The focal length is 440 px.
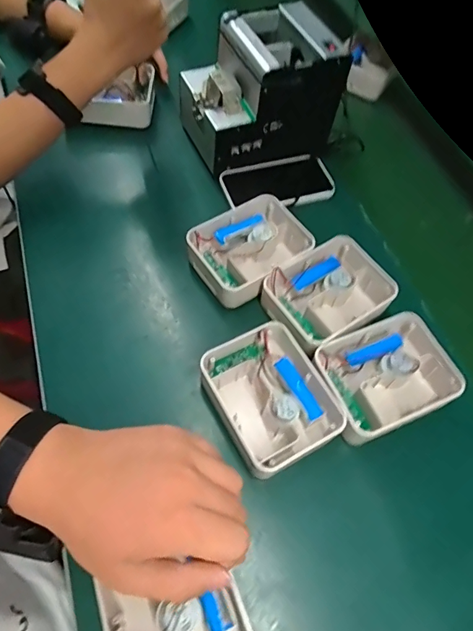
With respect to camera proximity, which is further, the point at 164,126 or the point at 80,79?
the point at 164,126

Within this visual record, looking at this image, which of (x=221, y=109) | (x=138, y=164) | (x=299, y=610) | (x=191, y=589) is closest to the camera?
(x=191, y=589)

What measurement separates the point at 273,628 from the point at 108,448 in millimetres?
212

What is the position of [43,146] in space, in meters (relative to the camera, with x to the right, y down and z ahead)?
(-0.226, -0.199, 0.507)

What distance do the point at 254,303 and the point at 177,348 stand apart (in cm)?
10.3

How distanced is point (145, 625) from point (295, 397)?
0.222 metres

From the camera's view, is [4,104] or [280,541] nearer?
[280,541]

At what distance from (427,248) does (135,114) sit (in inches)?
18.00

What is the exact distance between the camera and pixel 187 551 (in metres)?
0.269

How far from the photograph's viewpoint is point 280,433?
1.401 feet

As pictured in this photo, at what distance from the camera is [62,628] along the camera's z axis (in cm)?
38.6

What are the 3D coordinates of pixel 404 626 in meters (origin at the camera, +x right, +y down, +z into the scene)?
(0.142, 0.262, 0.375)

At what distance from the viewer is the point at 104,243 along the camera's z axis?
0.530m

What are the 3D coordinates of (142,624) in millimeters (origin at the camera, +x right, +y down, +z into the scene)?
(-73, 240, 343)

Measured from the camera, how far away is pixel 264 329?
1.489 feet

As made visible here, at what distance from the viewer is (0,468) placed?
28.1 cm

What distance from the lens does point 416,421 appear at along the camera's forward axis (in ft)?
1.509

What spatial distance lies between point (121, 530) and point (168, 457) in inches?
1.98

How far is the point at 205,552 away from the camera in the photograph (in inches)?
10.72

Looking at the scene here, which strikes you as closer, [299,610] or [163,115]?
[299,610]

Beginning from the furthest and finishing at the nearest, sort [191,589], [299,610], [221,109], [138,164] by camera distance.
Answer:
1. [138,164]
2. [221,109]
3. [299,610]
4. [191,589]

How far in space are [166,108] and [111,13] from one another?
20.5cm

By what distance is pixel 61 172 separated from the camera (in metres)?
0.573
